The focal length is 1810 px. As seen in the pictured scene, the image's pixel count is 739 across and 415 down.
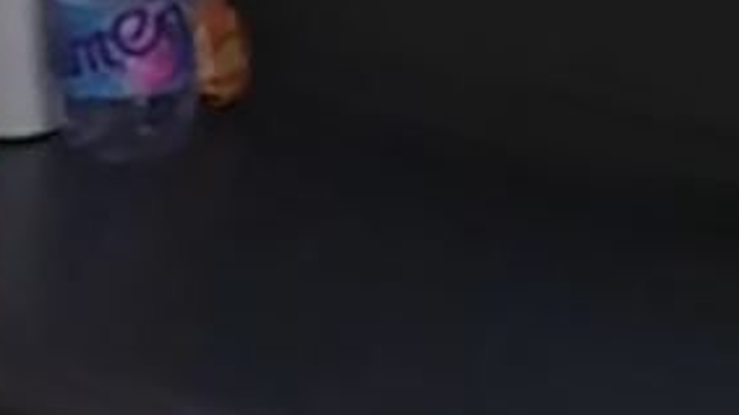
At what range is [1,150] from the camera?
934mm

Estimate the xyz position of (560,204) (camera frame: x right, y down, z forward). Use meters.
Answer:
(0.097, -0.001, 0.933)

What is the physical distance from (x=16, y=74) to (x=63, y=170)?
0.199ft

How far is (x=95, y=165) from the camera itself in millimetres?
934

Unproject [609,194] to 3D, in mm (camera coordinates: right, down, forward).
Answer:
(123, -7, 935)

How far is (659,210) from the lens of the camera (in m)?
0.920

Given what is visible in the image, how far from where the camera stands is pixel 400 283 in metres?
0.987

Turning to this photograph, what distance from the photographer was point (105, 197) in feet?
3.151

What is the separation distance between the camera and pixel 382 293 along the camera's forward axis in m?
0.986

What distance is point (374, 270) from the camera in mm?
991

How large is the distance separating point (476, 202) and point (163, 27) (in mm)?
206

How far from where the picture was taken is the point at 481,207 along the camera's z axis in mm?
972

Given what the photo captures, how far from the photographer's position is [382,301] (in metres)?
0.983

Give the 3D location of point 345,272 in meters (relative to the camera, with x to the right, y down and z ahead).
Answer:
(-0.013, 0.036, 0.987)
